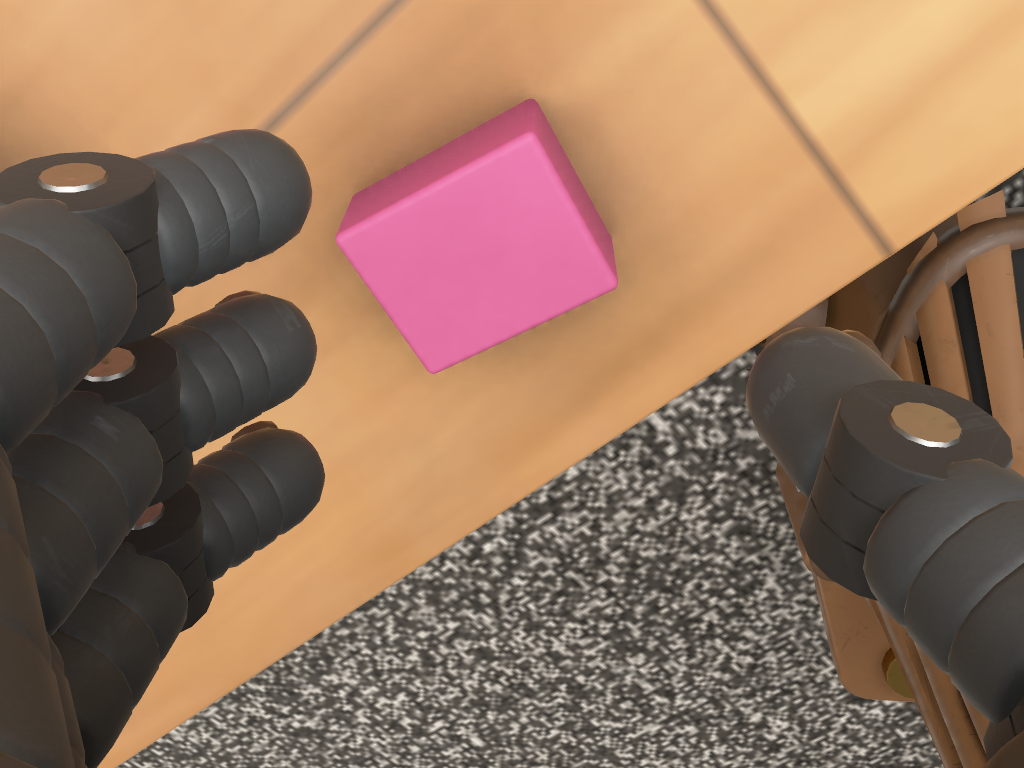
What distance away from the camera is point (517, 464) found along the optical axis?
0.987 ft

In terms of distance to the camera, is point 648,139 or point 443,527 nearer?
point 648,139

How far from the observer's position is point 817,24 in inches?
8.93

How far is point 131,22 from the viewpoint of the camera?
231 mm

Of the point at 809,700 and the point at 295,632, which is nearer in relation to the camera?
the point at 295,632

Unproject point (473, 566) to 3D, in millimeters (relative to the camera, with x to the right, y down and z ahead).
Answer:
(-54, 258, 1364)

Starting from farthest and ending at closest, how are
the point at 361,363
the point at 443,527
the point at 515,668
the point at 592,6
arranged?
the point at 515,668 > the point at 443,527 > the point at 361,363 > the point at 592,6

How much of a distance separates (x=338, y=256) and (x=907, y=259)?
0.74 meters

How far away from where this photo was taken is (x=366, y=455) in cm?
30.1

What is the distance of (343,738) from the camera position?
1583 millimetres

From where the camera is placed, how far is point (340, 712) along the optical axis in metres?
1.55

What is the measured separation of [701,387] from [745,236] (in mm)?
948

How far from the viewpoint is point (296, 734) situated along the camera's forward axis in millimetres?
1580

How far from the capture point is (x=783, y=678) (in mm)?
1475

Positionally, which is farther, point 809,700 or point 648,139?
point 809,700

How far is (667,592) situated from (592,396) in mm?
1152

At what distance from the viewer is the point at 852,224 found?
254 millimetres

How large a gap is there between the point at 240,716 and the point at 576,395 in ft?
4.77

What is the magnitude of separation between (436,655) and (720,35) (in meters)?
1.34

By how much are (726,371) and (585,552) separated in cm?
34.1

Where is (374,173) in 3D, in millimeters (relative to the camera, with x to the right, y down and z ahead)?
(-36, -55, 250)

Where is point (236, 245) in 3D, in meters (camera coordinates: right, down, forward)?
(-0.032, -0.016, 0.112)

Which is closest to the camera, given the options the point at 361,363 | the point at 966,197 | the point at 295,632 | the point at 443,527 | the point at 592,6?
the point at 592,6
